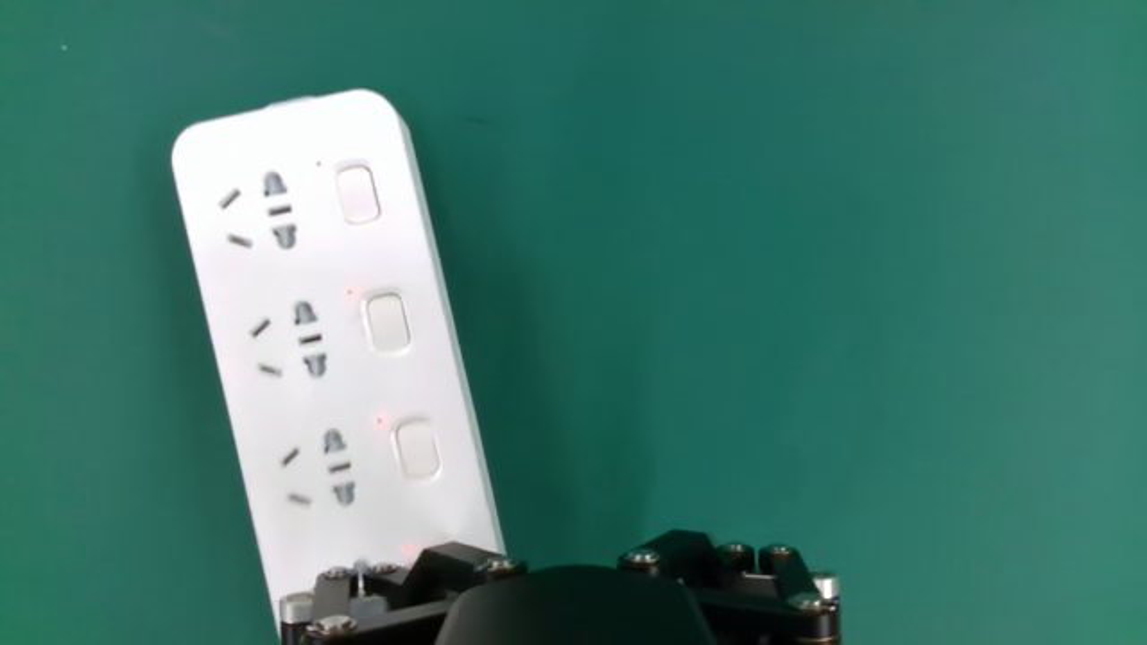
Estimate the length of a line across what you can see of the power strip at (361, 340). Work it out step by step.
Actual size ~ 7.5 cm
Edge pixels: (219, 373), (449, 321)
Size in pixels = sqrt((449 - 219)**2 + (373 - 321)**2) = 236 px
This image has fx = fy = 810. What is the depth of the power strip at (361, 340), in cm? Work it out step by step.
Depth = focal length * actual size / size in pixels = 810 * 7.5 / 236 = 25.7 cm
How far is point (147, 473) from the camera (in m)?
0.286
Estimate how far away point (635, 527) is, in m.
0.293
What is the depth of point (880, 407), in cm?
29.6
